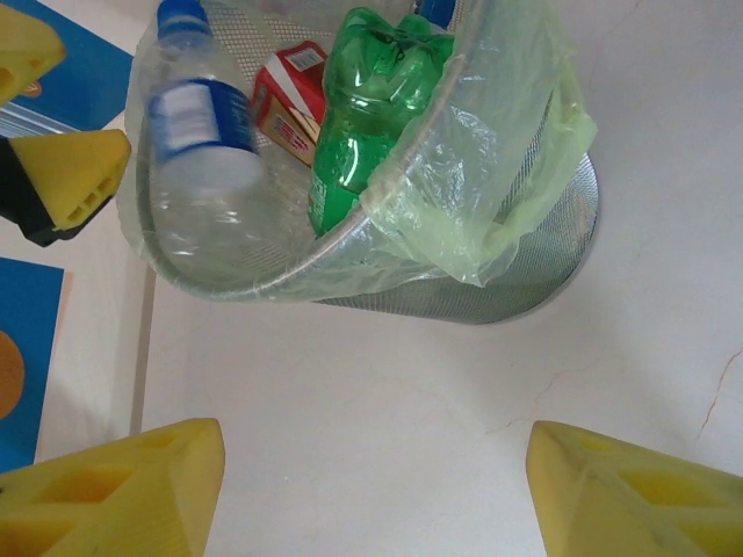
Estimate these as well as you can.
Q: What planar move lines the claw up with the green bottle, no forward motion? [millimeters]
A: right 3 mm, up 65 mm
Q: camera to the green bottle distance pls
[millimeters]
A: 182 mm
